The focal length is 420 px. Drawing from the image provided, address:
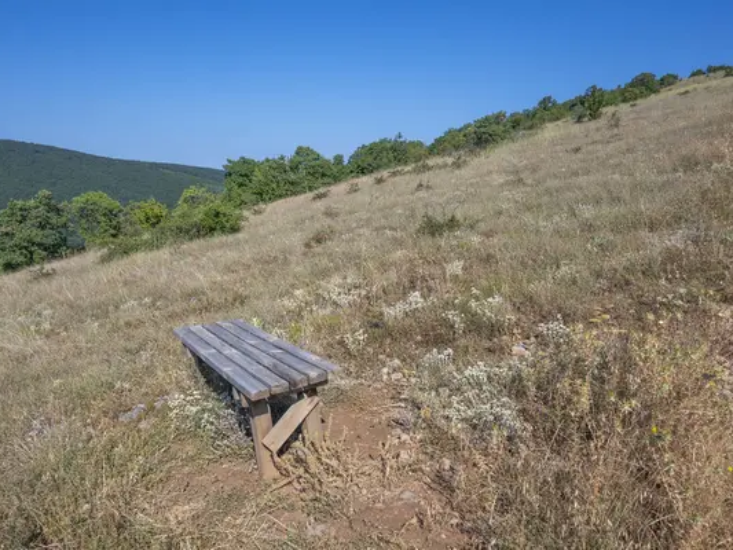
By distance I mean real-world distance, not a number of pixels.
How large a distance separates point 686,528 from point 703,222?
4.57m

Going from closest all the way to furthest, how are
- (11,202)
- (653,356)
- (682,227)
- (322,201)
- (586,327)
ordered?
(653,356)
(586,327)
(682,227)
(322,201)
(11,202)

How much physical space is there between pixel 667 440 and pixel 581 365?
891mm

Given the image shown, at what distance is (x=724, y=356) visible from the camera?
2.94m

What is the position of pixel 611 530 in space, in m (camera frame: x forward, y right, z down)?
(1.69, 0.97, 1.01)

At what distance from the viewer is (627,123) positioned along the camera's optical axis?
18598 mm

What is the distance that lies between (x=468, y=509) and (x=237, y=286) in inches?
212

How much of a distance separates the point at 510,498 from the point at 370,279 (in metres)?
3.93

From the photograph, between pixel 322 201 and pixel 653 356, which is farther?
pixel 322 201

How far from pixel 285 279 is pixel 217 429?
380cm

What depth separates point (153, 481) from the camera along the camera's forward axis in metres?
2.57

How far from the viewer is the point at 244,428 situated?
10.3 ft

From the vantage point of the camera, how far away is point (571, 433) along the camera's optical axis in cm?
239

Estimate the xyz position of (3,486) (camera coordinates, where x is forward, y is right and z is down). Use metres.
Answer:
(2.33, -2.07, 1.20)

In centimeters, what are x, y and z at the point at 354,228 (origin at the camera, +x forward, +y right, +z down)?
(1012, -31, -111)

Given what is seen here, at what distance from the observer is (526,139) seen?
2168 cm

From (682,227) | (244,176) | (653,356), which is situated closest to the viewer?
(653,356)

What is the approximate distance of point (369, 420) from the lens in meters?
3.14

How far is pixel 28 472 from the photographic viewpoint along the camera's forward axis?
8.02 feet

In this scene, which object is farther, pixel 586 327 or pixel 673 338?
pixel 586 327

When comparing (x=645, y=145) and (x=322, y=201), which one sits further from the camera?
(x=322, y=201)

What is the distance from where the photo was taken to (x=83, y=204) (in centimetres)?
4896

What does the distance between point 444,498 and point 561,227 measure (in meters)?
5.10
